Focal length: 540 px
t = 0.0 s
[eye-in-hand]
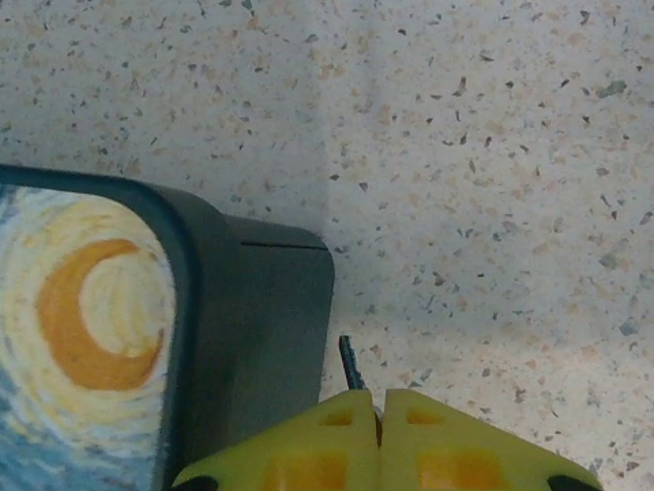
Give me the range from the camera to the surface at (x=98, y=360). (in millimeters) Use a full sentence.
The distance between the lens and the surface at (x=98, y=360) is 76 mm.
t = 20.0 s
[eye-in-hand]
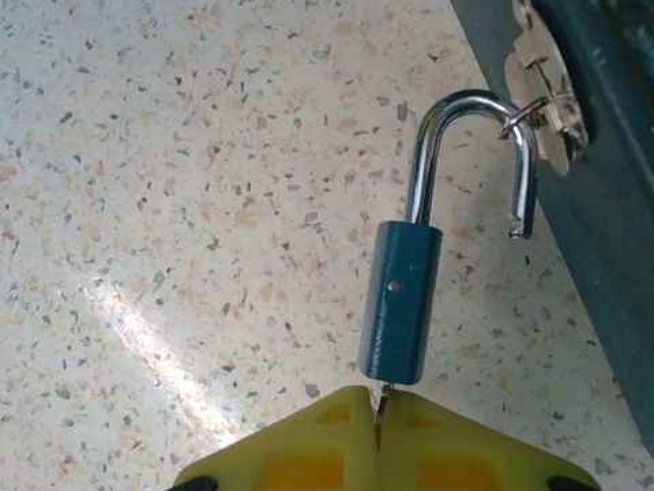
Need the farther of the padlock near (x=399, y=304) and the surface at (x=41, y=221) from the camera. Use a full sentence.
Of the padlock near (x=399, y=304) and the surface at (x=41, y=221), the camera is farther from the surface at (x=41, y=221).
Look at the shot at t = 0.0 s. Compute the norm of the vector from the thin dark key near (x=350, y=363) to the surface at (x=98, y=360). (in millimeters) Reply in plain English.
Straight-line distance, the thin dark key near (x=350, y=363) to the surface at (x=98, y=360): 68 mm.
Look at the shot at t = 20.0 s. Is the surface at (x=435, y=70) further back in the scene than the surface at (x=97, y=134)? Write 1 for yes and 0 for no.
0
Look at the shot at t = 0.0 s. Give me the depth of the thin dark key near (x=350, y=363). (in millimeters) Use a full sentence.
Looking through the camera, the thin dark key near (x=350, y=363) is about 131 mm away.
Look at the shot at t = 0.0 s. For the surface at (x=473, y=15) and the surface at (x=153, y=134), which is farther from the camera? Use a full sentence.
Out of the surface at (x=473, y=15) and the surface at (x=153, y=134), the one further from the camera is the surface at (x=153, y=134).
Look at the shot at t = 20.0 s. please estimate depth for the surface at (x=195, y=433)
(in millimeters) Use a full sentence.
The camera sees the surface at (x=195, y=433) at a depth of 144 mm.
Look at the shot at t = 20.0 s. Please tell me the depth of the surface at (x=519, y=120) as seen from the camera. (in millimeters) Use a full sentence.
The distance from the camera to the surface at (x=519, y=120) is 82 mm.
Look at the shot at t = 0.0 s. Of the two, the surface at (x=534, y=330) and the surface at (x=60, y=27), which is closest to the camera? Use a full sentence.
Between the surface at (x=534, y=330) and the surface at (x=60, y=27), the one more in the foreground is the surface at (x=534, y=330).
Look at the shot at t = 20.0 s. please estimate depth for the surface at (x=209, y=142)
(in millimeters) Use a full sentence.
By my estimate, the surface at (x=209, y=142) is 147 mm from the camera.
